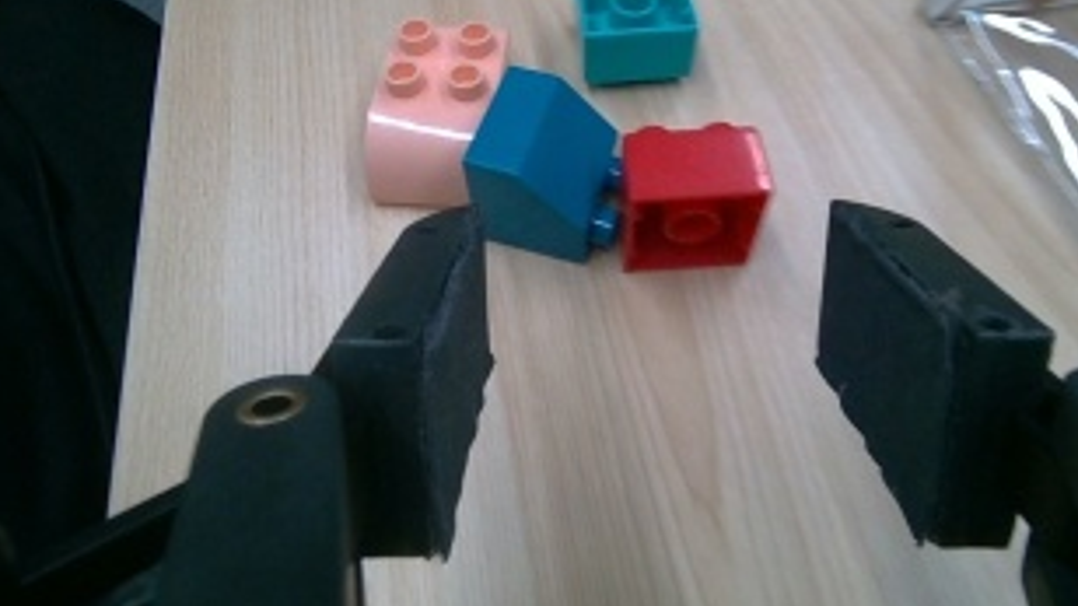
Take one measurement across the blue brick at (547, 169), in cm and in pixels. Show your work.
Actual size ~ 4.0 cm
Edges: (526, 246), (571, 87)
Size in pixels = sqrt((571 - 526)**2 + (246 - 87)**2) = 165 px
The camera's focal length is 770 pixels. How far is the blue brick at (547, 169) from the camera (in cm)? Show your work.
Depth = focal length * actual size / size in pixels = 770 * 4.0 / 165 = 18.7 cm
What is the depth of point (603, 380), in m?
0.174
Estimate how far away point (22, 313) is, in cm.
21.1
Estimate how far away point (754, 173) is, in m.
0.168
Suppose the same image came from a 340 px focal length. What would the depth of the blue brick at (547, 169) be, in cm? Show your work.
Depth = focal length * actual size / size in pixels = 340 * 4.0 / 165 = 8.2 cm
